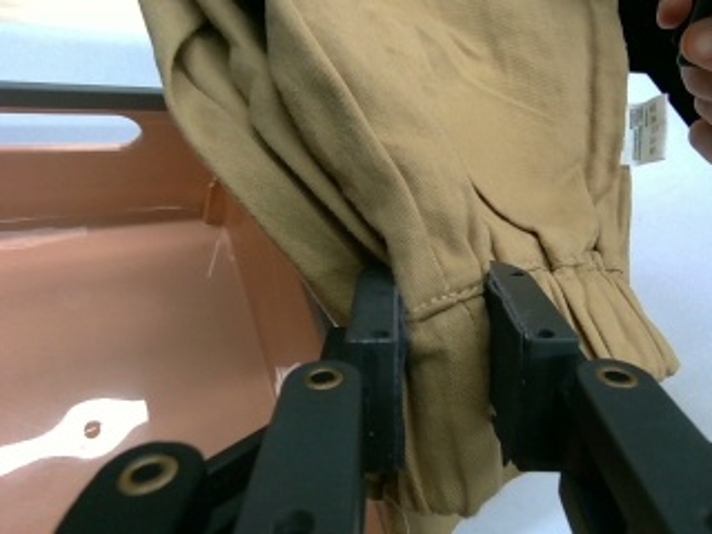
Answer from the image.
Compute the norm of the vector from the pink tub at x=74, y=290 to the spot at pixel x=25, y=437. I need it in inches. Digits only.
2.9

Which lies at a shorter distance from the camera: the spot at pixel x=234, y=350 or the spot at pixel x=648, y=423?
spot at pixel x=648, y=423

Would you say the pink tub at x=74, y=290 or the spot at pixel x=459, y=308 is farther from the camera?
pink tub at x=74, y=290

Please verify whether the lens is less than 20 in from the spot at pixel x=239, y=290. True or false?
True

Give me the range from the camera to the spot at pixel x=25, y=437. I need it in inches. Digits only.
9.1

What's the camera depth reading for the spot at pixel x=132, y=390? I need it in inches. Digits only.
9.9

